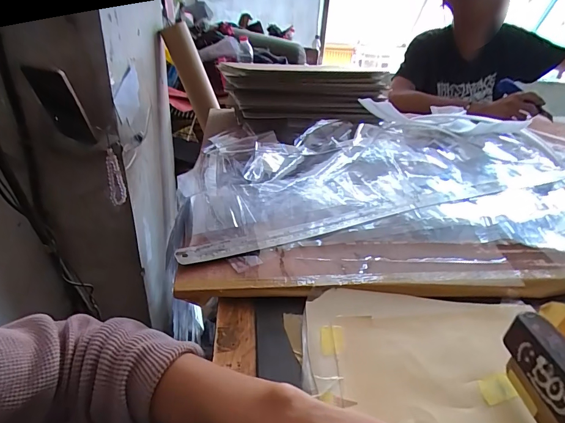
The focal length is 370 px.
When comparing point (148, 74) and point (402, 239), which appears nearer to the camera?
point (402, 239)

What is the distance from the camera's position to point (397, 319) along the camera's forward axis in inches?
13.39

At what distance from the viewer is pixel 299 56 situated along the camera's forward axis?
1.593m

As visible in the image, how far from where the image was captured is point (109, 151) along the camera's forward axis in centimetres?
71.6

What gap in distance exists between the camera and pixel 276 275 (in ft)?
1.180

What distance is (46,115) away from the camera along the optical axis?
0.673 metres

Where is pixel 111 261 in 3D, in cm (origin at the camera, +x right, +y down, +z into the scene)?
(-39.9, 11.8, 85.7)

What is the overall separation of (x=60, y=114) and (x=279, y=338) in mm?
598

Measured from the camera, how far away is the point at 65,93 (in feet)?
2.064

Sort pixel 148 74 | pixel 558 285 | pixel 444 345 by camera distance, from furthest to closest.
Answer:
pixel 148 74 > pixel 558 285 > pixel 444 345

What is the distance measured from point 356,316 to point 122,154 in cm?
62.2

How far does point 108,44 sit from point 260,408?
0.709 meters

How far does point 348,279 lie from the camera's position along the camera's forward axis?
0.362m

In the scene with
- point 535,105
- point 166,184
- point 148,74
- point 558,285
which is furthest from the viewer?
point 166,184

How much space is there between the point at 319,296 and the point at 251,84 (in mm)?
509

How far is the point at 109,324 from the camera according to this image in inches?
12.07

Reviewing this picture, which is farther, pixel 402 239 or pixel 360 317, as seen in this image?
pixel 402 239

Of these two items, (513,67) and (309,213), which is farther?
(513,67)

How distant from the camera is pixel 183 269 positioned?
35.7 centimetres

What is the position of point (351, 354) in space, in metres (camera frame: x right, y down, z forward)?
(0.058, 0.119, 0.305)

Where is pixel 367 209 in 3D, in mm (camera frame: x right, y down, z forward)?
(106, -2, 458)

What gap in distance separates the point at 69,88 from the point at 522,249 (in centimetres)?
71.7

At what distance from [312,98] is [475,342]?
0.574m
